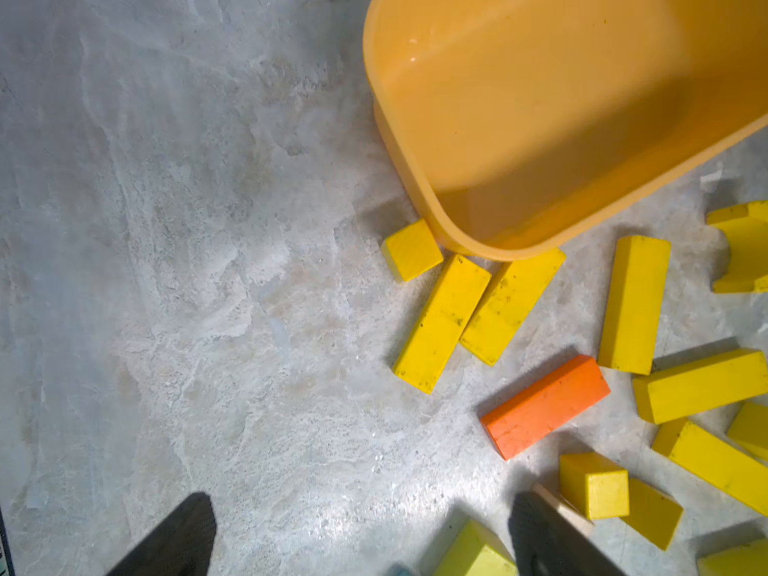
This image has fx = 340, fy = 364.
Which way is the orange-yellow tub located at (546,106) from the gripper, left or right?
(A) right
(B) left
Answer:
A
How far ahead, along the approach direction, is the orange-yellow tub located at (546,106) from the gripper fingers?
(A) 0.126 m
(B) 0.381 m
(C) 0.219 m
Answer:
C
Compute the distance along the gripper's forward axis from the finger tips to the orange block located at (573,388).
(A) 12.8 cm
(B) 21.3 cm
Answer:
A
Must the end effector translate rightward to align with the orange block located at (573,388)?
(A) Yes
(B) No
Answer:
A
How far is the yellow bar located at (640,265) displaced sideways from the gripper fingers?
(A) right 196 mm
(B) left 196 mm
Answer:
A
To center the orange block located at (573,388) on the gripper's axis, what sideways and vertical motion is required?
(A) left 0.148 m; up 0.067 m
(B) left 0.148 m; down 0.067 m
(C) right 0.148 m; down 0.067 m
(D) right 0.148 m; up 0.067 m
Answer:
C
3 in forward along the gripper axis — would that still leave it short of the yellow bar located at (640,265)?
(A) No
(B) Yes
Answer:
B
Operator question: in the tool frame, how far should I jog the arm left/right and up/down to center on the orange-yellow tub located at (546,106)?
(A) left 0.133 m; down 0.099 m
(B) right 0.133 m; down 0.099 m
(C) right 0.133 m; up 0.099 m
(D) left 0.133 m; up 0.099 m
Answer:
C
